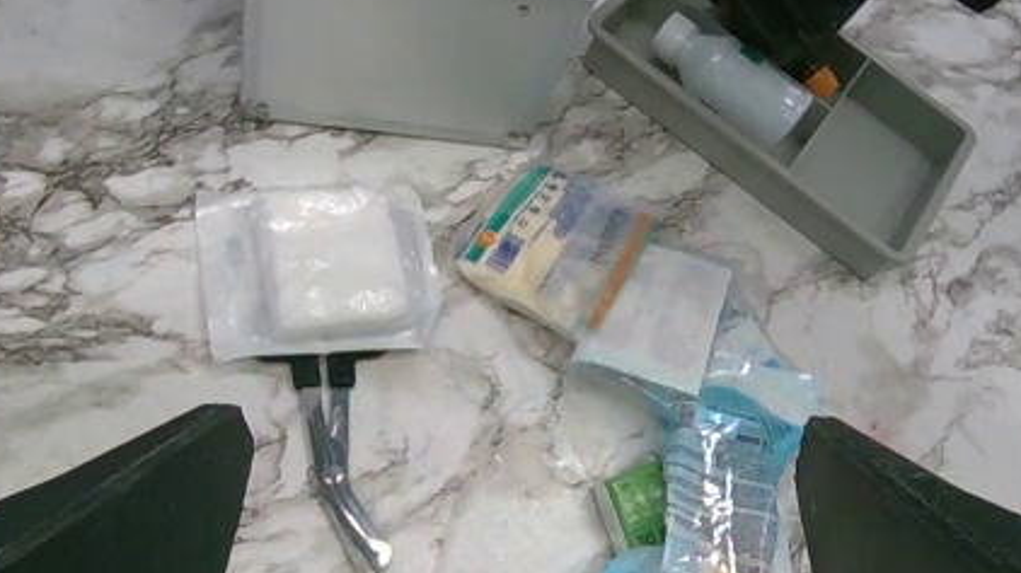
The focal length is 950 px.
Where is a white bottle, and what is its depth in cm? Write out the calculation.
Pixel: (727, 78)
Edges: (662, 29), (795, 126)
Size in the image = √((795 − 662)² + (126 − 29)²) = 165 px
True size ≈ 10.0 cm
Distance from the camera = focal length × true size ÷ size in the image = 950 × 10.0 ÷ 165 = 57.6 cm
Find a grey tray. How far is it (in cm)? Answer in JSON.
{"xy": [862, 177], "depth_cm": 61.4}
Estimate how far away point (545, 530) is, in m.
0.44
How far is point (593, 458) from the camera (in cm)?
46.7
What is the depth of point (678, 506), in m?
0.43
